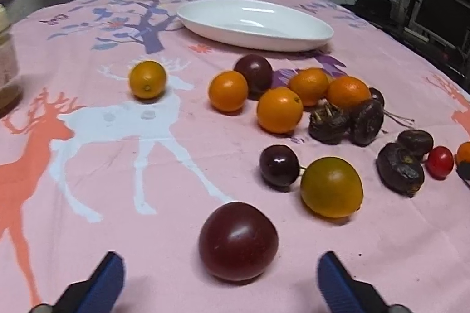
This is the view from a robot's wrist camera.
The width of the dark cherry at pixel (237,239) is 4 cm.
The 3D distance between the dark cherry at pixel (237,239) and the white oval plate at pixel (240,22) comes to 44 cm.
